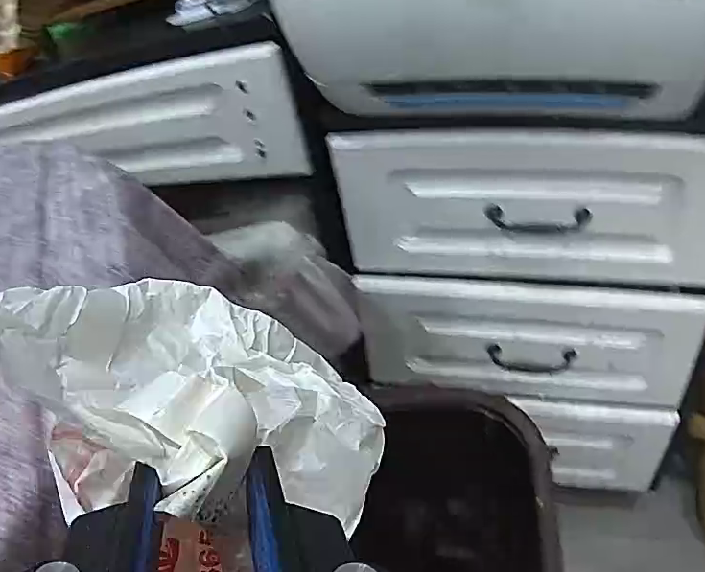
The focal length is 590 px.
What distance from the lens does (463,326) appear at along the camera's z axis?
70.0cm

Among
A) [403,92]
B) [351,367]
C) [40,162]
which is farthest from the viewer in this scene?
[351,367]

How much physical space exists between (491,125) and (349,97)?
142 mm

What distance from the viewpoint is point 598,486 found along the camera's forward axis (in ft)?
2.627

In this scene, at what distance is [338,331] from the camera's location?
0.736 metres

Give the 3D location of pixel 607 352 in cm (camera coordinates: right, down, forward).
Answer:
(30.9, 7.2, 65.8)

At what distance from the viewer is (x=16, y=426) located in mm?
193

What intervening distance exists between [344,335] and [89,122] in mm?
414

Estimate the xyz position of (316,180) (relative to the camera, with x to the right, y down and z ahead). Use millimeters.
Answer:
(-39, -119, 660)

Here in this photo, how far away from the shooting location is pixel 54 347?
0.131 m

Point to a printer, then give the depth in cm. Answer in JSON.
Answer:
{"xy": [494, 29], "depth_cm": 45.6}

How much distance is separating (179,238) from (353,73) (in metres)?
0.262

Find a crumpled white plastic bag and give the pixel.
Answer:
[187, 374]

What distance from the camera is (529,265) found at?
63.5cm

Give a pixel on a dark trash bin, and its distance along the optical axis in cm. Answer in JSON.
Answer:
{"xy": [456, 498], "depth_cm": 43.3}

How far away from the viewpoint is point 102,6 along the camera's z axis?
2.406ft

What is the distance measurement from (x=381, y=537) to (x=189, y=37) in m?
0.528

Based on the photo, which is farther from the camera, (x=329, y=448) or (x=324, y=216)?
(x=324, y=216)

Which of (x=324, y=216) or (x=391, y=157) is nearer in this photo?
(x=391, y=157)

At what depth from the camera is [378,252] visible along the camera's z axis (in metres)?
0.683
